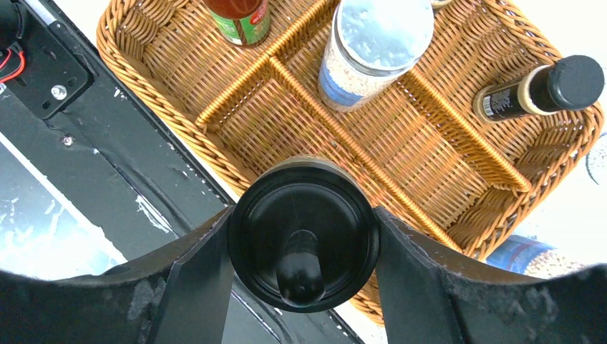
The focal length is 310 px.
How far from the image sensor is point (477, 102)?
320 millimetres

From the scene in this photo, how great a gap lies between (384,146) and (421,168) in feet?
0.15

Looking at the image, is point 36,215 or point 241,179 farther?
point 36,215

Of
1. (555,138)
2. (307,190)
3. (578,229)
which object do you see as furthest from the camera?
(578,229)

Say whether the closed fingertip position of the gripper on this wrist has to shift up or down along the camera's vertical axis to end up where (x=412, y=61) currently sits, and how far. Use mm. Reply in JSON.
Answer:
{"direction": "up", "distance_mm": 84}

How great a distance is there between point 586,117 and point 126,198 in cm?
46.2

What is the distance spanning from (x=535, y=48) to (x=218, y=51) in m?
0.31

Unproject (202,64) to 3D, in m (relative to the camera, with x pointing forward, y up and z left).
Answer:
(0.322, 0.116, 0.108)

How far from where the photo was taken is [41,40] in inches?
12.31

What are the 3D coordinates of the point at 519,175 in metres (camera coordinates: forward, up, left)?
(0.278, 0.000, -0.193)

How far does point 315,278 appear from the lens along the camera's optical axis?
8.9 centimetres

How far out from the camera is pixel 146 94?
0.879 ft

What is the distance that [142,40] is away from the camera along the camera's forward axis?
0.998 ft

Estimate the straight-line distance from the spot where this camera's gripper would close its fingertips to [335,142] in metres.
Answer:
0.19

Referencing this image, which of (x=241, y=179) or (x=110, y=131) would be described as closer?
(x=241, y=179)

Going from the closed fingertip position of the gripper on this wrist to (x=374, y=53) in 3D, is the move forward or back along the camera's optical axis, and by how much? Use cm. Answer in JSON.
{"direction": "forward", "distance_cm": 2.8}

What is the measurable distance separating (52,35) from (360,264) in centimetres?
38.4

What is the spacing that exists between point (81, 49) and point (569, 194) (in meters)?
0.56

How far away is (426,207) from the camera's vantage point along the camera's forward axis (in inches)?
13.32

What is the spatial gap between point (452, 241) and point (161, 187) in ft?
0.98

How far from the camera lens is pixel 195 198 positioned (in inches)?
13.12

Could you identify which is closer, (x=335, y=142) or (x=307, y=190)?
(x=307, y=190)

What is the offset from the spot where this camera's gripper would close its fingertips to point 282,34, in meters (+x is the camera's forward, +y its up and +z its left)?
(0.121, 0.141, 0.020)

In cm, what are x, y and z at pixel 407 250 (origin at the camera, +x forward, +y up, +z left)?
(9.0, -2.2, -3.0)

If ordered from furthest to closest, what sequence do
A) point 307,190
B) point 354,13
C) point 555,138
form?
1. point 555,138
2. point 354,13
3. point 307,190

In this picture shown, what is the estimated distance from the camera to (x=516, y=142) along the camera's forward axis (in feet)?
1.10

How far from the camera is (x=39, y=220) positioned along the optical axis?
12.79 inches
